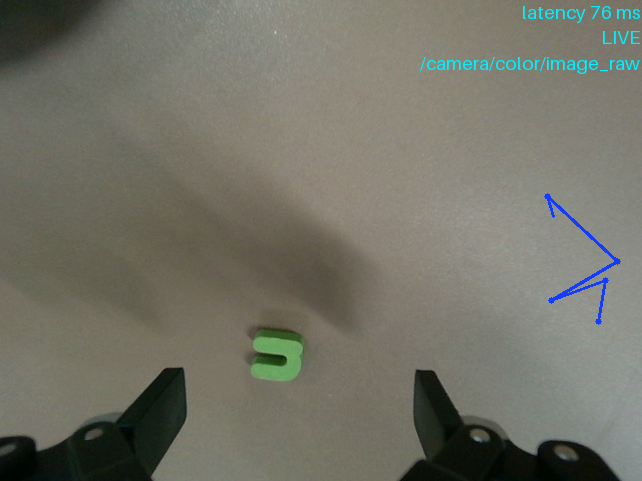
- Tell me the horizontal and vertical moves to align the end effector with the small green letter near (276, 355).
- You point straight at the small green letter near (276, 355) after moving 0.014 meters left and 0.004 meters up.
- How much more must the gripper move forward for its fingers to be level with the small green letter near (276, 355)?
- The along-axis distance from the fingertips to the small green letter near (276, 355) works out to 0.030 meters.
